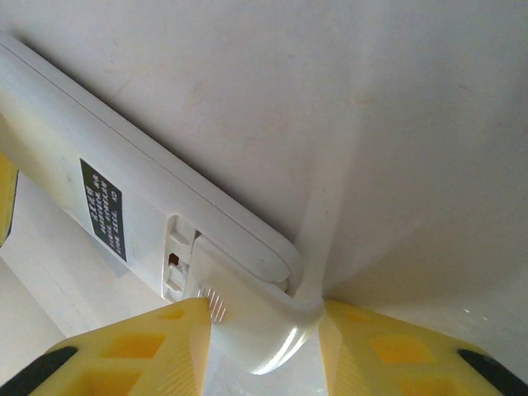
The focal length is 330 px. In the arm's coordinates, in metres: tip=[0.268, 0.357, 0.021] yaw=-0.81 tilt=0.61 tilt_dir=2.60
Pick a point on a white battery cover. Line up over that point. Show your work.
White battery cover: at (256, 330)
Where the gripper would land: (267, 313)
Offset right in the picture ≈ 0.003 m
Offset up in the picture ≈ 0.008 m, after correcting for the viewing angle (in raw pixels, the point is below the landing spot)
Picture right, in the arm's axes = (cos(yaw), sin(yaw)) = (cos(-0.81), sin(-0.81)) = (0.689, -0.724)
Picture up, in the arm's axes = (-sin(yaw), cos(yaw)) = (0.724, 0.689)
Move = offset right × picture right + offset up × picture up = 0.003 × (0.689, -0.724) + 0.008 × (0.724, 0.689) = (0.008, 0.003) m
Target = tip + move = (0.268, 0.357) + (0.008, 0.003) = (0.276, 0.360) m
Distance to move = √(0.008² + 0.003²) = 0.009 m
Lined up already (within 0.02 m)? 0.009 < 0.02, so yes
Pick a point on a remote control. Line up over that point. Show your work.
Remote control: at (99, 165)
Where the gripper would land: (267, 313)
Offset right in the picture ≈ -0.048 m
Offset up in the picture ≈ 0.040 m
Picture right, in the arm's axes = (cos(yaw), sin(yaw)) = (cos(-0.81), sin(-0.81)) = (0.689, -0.724)
Picture up, in the arm's axes = (-sin(yaw), cos(yaw)) = (0.724, 0.689)
Move = offset right × picture right + offset up × picture up = -0.048 × (0.689, -0.724) + 0.040 × (0.724, 0.689) = (-0.004, 0.062) m
Target = tip + move = (0.268, 0.357) + (-0.004, 0.062) = (0.264, 0.419) m
Distance to move = √((-0.004)² + 0.062²) = 0.062 m
Lined up already (within 0.02 m)? 0.062 ≥ 0.02, so no
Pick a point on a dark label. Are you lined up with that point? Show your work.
Dark label: at (103, 210)
Where the gripper would land: (267, 313)
Offset right in the picture ≈ -0.053 m
Offset up in the picture ≈ 0.023 m
Picture right, in the arm's axes = (cos(yaw), sin(yaw)) = (cos(-0.81), sin(-0.81)) = (0.689, -0.724)
Picture up, in the arm's axes = (-sin(yaw), cos(yaw)) = (0.724, 0.689)
Move = offset right × picture right + offset up × picture up = -0.053 × (0.689, -0.724) + 0.023 × (0.724, 0.689) = (-0.020, 0.054) m
Target = tip + move = (0.268, 0.357) + (-0.020, 0.054) = (0.248, 0.411) m
Distance to move = √((-0.020)² + 0.054²) = 0.058 m
Lined up (within 0.02 m)? 0.058 ≥ 0.02, so no
